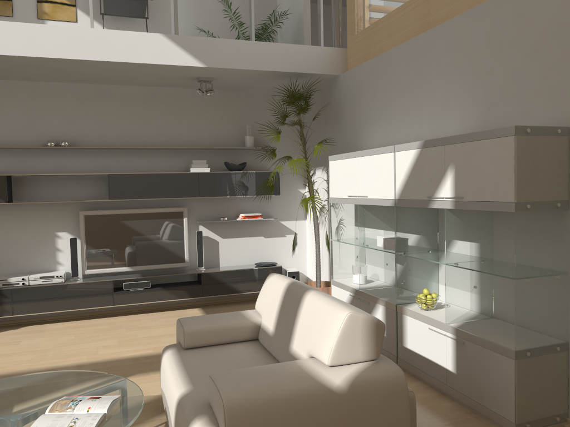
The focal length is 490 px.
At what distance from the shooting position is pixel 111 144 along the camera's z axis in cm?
579

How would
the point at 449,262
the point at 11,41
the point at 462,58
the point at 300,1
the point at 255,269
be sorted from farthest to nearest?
the point at 300,1, the point at 255,269, the point at 11,41, the point at 462,58, the point at 449,262

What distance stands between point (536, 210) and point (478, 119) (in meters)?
1.00

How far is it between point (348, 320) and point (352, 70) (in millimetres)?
3555

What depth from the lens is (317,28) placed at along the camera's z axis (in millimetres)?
10679

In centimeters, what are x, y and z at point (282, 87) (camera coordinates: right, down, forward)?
(-3, -144, 565)

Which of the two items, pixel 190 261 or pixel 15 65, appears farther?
pixel 190 261

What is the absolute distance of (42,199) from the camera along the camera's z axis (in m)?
5.57

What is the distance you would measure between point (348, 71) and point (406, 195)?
2.16 metres

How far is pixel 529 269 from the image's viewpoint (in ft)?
9.08

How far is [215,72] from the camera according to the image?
5.26 meters

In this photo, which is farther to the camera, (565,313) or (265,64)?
(265,64)

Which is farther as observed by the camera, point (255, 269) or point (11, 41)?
point (255, 269)

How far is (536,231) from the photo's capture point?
2773 millimetres

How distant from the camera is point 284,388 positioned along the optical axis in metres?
2.18

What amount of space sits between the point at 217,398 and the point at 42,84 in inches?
186

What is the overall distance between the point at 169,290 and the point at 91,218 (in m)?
1.22

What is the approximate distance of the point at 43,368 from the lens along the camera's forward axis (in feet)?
13.4

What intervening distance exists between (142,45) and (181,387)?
11.5 feet

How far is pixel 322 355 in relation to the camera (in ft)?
7.86

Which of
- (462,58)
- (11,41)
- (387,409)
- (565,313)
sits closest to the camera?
(387,409)

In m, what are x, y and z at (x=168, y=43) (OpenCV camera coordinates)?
(-1.16, -1.69, 4.90)

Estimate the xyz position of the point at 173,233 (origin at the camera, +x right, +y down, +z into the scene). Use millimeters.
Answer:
(-1354, 240, 5989)
